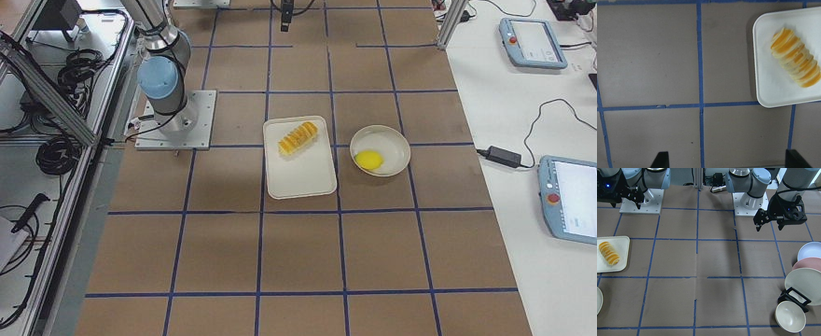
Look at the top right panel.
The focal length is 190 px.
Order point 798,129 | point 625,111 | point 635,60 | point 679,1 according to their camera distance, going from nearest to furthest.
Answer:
point 679,1
point 635,60
point 625,111
point 798,129

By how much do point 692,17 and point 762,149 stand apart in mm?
384

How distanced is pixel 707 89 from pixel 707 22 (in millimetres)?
154

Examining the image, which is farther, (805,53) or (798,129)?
(798,129)

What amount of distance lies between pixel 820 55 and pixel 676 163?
461 millimetres

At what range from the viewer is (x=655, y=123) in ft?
1.598

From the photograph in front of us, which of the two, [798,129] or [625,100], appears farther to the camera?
[798,129]

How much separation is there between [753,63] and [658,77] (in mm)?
227

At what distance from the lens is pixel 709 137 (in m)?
0.504

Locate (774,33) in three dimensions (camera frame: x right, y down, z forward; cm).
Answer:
(15.0, -11.7, 44.0)

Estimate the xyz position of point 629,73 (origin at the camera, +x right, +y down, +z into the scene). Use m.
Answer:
(-0.187, -0.024, 0.451)

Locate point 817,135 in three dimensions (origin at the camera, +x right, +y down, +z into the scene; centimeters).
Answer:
(29.7, 14.1, 51.9)

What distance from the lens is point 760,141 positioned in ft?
1.688

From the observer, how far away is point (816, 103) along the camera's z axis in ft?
1.617

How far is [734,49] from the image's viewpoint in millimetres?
447

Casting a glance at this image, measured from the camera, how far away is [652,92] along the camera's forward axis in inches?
18.33

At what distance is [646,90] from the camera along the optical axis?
463 mm

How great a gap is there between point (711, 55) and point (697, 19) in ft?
0.278

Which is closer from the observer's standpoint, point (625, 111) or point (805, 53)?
point (805, 53)

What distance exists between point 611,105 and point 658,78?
0.136 meters

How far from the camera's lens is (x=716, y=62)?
1.486ft

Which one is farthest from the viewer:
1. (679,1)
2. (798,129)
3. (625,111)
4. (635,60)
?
(798,129)

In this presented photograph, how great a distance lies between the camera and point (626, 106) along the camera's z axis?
1.547 feet
